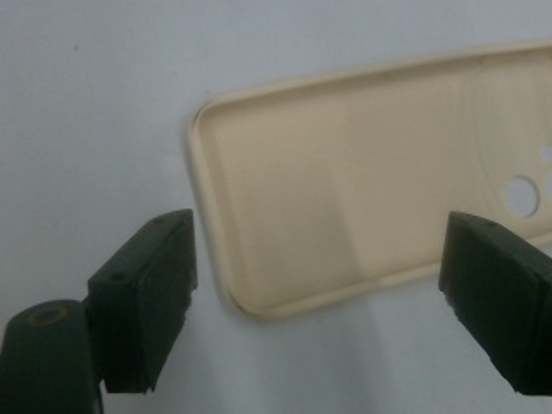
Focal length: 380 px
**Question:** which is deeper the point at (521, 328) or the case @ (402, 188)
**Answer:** case @ (402, 188)

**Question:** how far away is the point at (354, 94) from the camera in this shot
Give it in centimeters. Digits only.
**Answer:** 15.1

